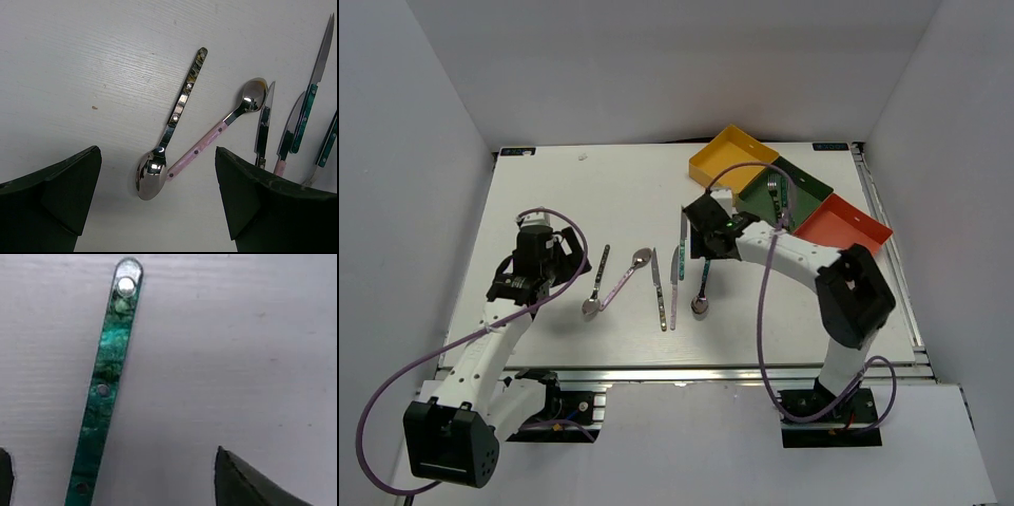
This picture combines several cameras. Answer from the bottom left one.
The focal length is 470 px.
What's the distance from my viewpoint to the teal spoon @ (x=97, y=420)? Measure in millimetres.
Approximately 208 millimetres.
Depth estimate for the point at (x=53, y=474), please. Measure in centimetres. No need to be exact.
Approximately 22 centimetres.
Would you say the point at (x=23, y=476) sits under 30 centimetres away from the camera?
Yes.
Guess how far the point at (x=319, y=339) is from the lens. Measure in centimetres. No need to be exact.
Approximately 22 centimetres.
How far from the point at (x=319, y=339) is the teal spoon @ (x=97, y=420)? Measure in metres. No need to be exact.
Approximately 0.11 metres.
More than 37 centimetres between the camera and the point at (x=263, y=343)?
No.
